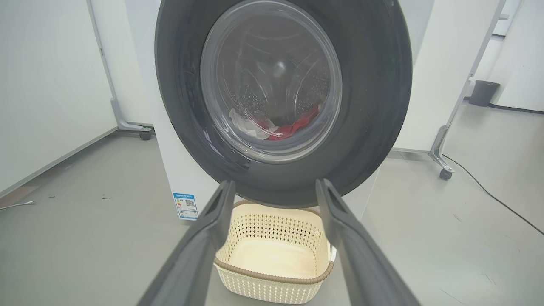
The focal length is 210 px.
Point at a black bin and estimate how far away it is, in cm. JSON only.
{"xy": [484, 91], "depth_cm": 247.0}
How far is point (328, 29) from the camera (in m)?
0.388
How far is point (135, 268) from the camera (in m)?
0.559
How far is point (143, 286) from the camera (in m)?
0.512
